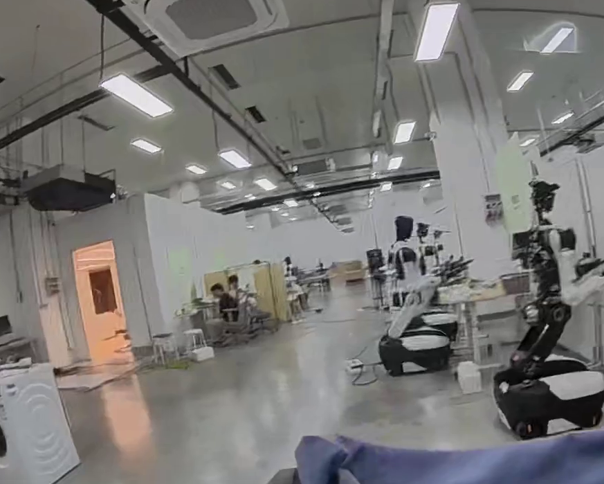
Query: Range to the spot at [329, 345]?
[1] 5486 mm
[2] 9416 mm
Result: [1]
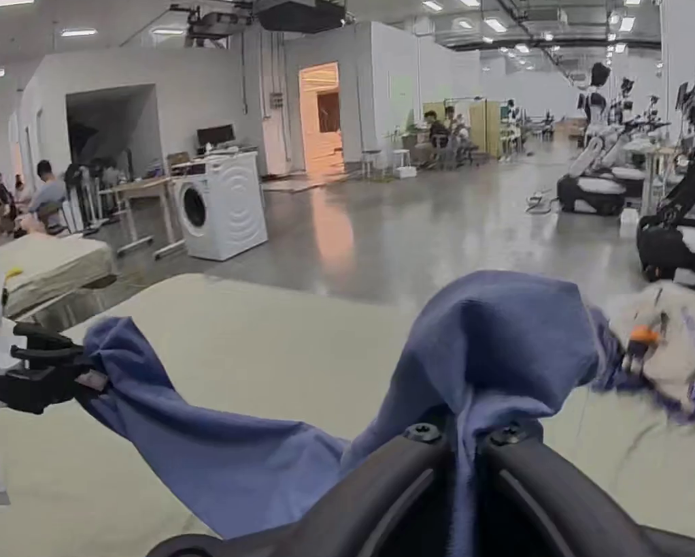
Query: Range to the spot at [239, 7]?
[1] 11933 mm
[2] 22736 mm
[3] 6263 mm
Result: [3]
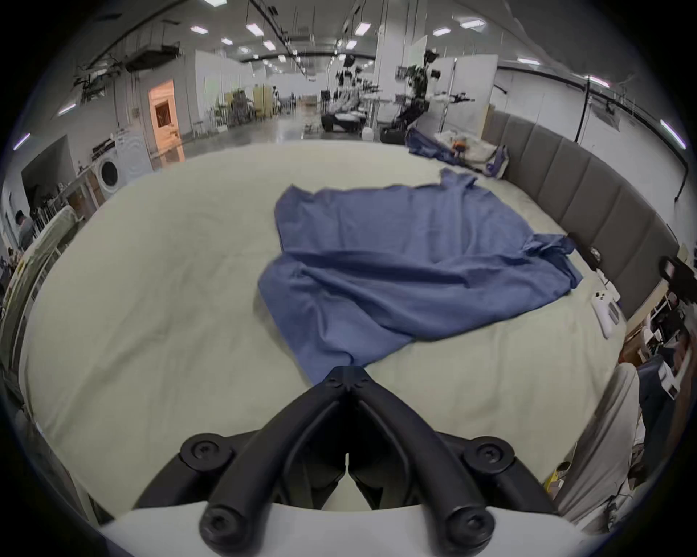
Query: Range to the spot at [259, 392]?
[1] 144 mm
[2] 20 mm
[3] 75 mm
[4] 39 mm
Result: [1]
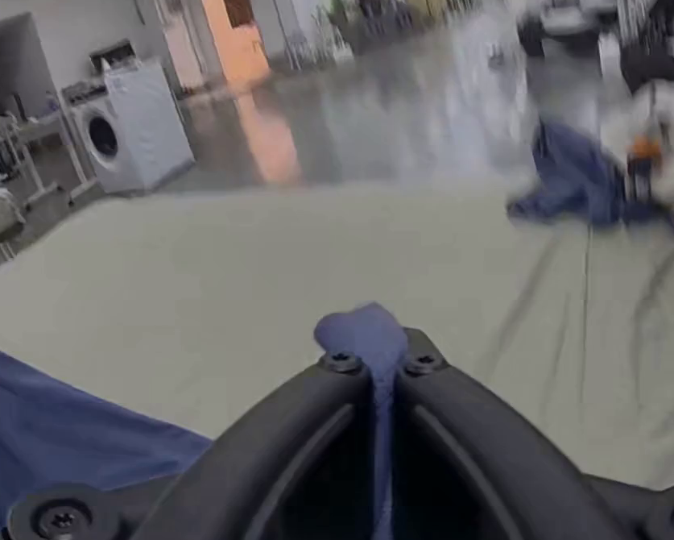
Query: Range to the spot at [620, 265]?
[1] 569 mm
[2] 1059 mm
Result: [1]
